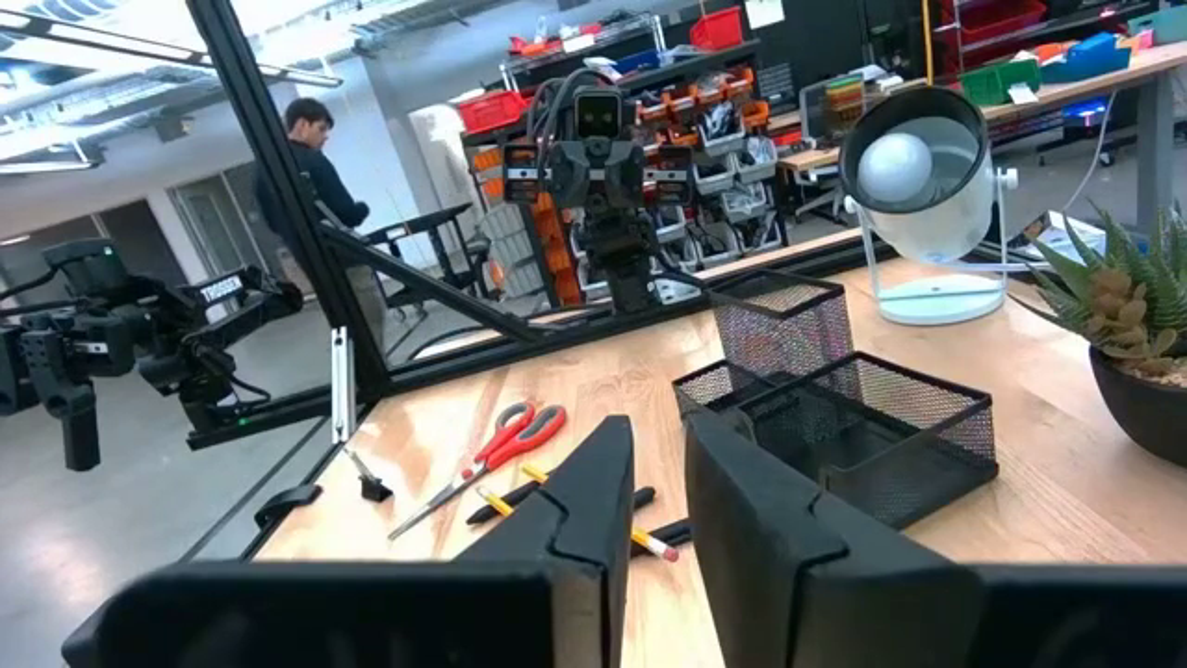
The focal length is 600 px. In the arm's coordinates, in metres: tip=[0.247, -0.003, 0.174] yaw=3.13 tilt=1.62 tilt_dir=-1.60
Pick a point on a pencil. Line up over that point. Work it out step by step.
Pencil: pixel (657, 550)
Spot straight below the gripper: below the image
Gap right in the image ≈ -0.025 m
Gap up in the image ≈ 0.193 m
Image right, in the arm's axes = (cos(yaw), sin(yaw)) = (cos(3.13), sin(3.13)) = (-1.000, 0.012)
Image up, in the arm's axes = (-sin(yaw), cos(yaw)) = (-0.012, -1.000)
Move = gap right × image right + gap up × image up = -0.025 × (-1.000, 0.012) + 0.193 × (-0.012, -1.000) = (0.023, -0.193) m
Target = tip + move = (0.247, -0.003) + (0.023, -0.193) = (0.270, -0.196) m
Distance to move = √(0.023² + (-0.193)²) = 0.194 m
Lined up before the move (within 0.02 m)? 0.194 ≥ 0.02, so no
